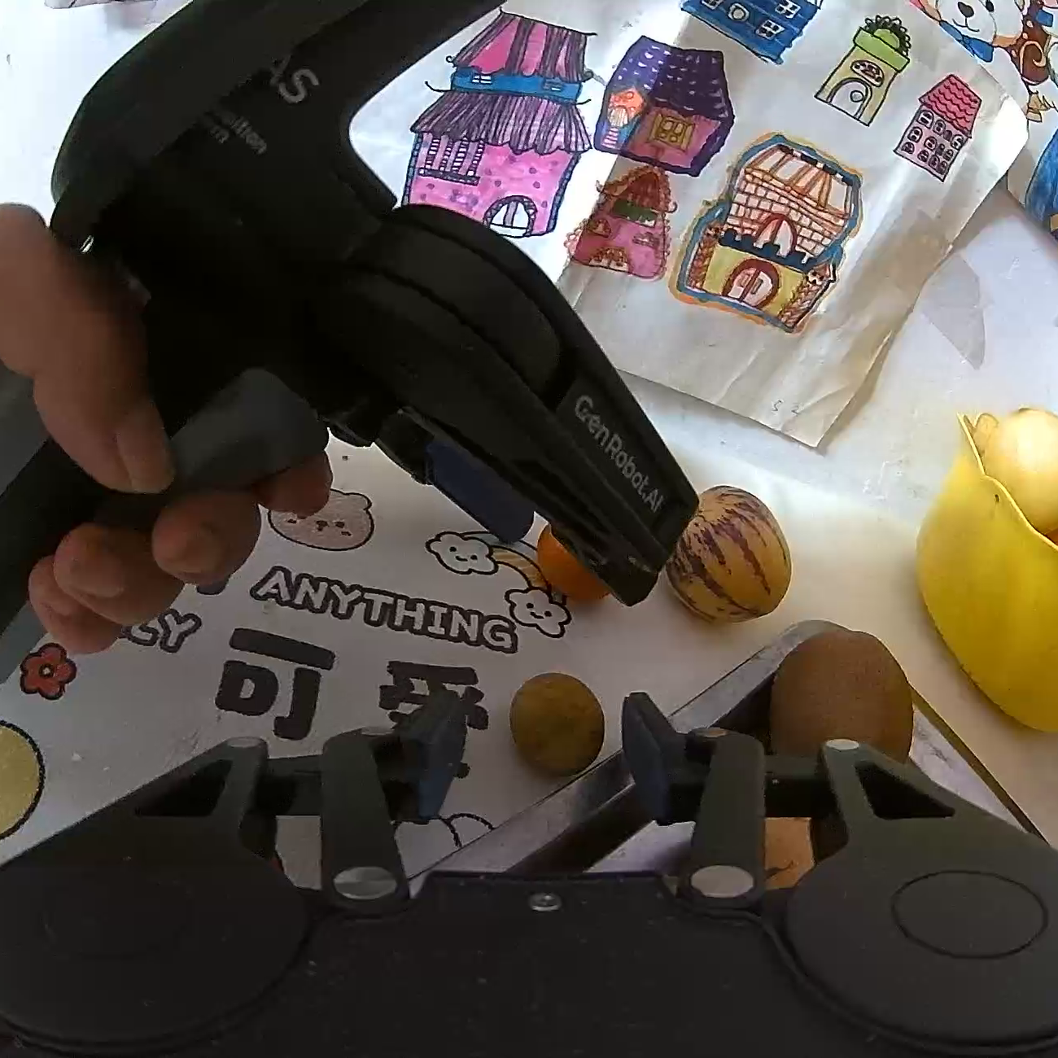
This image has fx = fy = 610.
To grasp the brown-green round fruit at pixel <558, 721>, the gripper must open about 1 inch.
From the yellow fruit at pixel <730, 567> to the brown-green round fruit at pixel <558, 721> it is 4 inches.
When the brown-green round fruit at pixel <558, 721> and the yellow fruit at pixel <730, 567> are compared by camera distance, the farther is the yellow fruit.
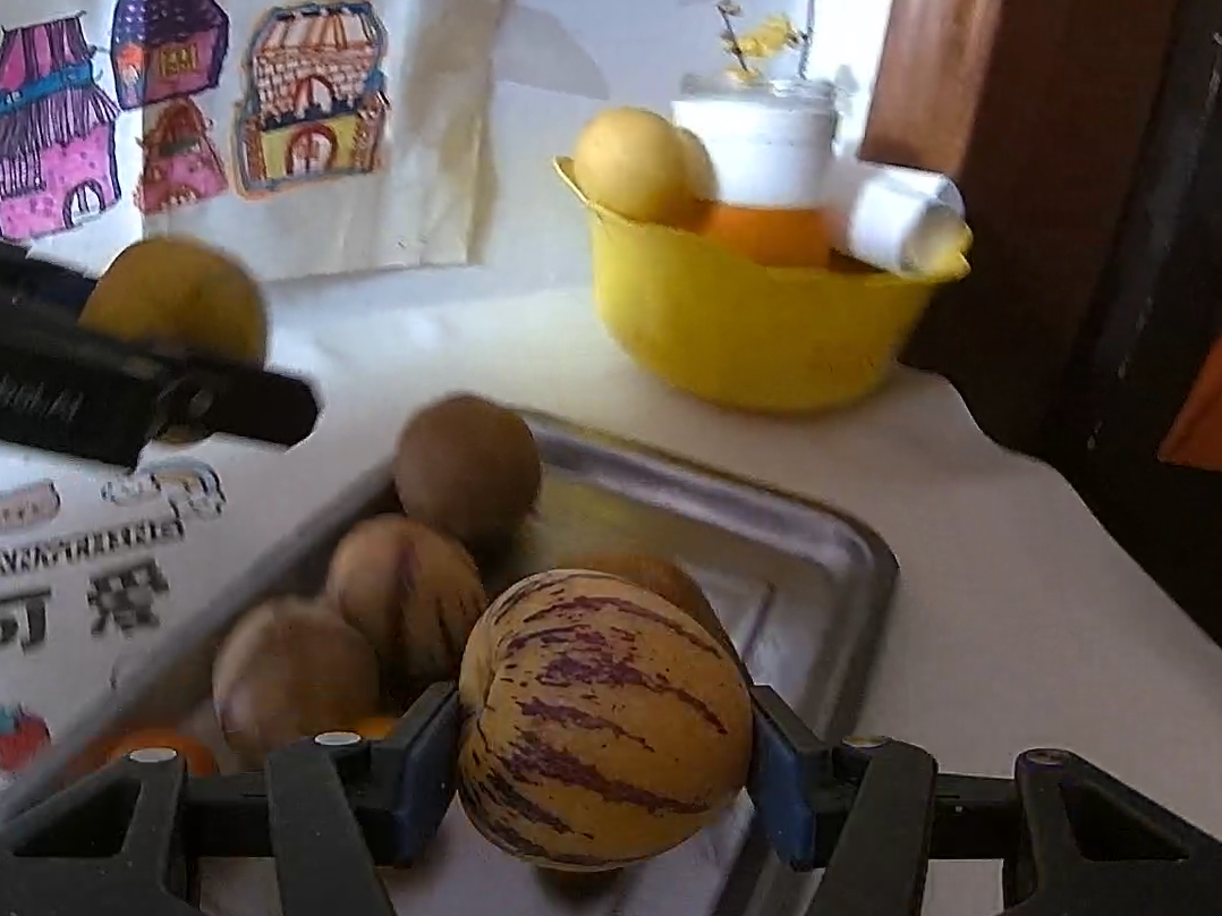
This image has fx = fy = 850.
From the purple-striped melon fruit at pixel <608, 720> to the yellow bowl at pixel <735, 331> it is 11 inches.
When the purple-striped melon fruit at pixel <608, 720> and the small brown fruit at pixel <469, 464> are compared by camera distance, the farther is the small brown fruit.
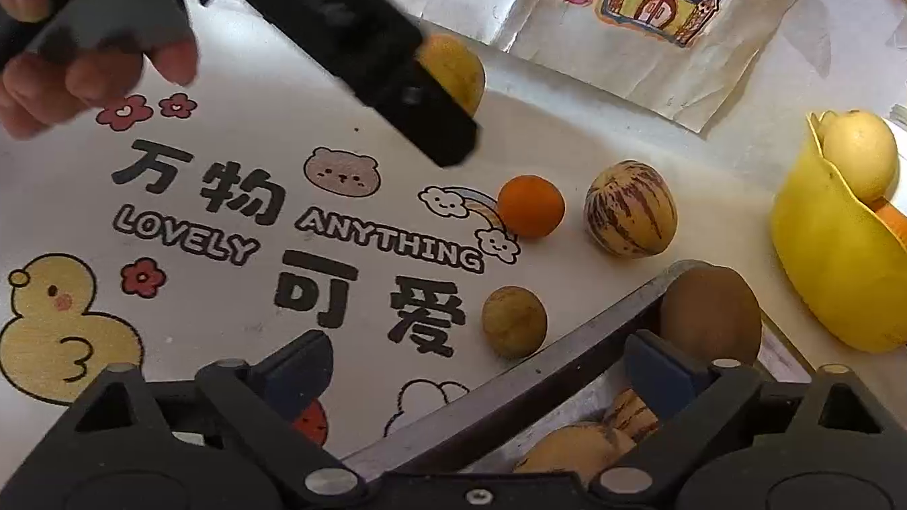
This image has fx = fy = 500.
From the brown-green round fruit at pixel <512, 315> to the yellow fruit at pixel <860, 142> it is 9 inches.
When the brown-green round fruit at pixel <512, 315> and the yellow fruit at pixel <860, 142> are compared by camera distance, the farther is the yellow fruit.
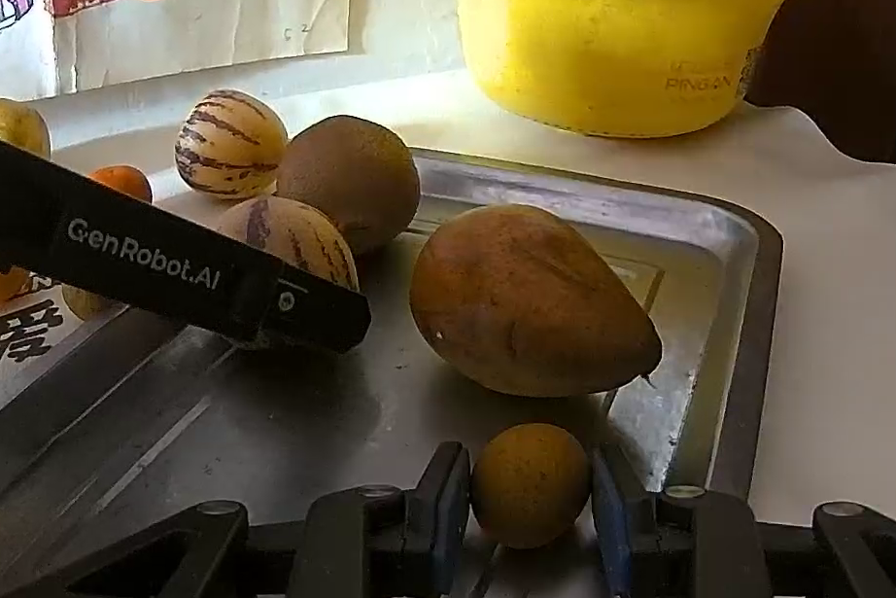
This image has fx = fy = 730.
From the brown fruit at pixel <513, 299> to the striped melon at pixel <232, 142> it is 7 inches.
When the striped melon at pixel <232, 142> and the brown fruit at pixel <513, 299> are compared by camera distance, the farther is the striped melon.
